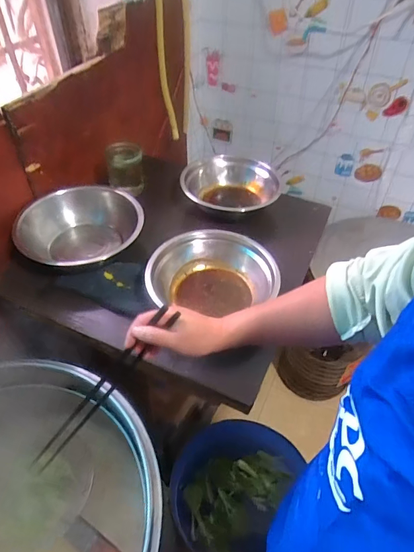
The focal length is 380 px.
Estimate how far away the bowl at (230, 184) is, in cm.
96.1
